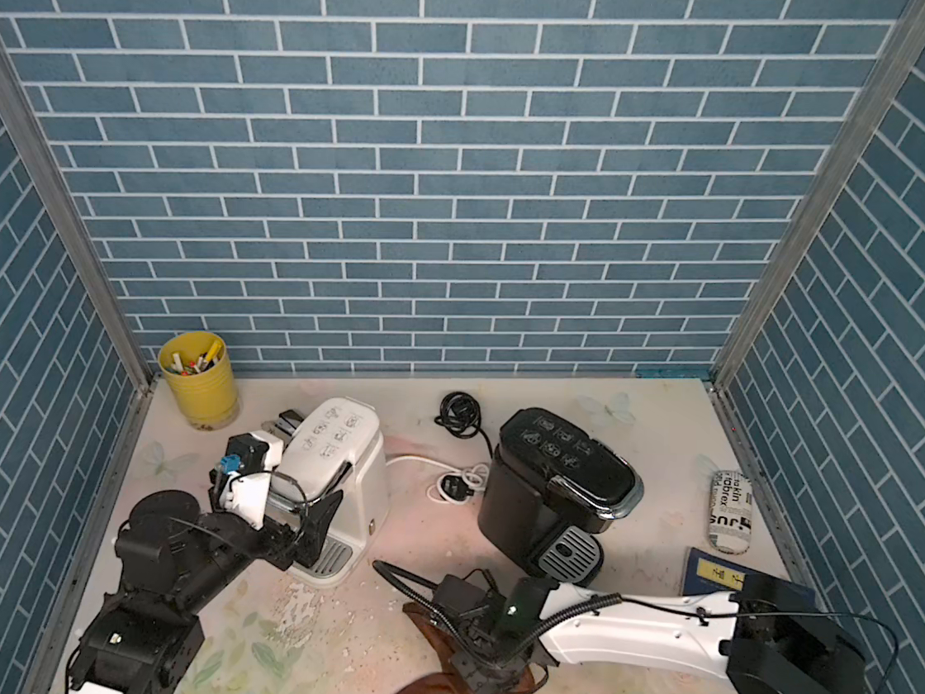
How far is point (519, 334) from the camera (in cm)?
119.6
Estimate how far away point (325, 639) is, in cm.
89.2
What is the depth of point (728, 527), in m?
0.980
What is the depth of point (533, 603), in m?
0.611
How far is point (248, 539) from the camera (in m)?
0.598
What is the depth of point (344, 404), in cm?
87.9
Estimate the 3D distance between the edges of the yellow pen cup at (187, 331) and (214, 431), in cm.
18.4
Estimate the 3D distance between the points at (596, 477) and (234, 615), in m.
0.567
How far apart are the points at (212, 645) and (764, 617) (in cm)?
71.3
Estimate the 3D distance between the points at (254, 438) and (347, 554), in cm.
41.5
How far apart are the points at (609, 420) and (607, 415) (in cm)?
1.4
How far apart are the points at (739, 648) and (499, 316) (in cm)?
79.7
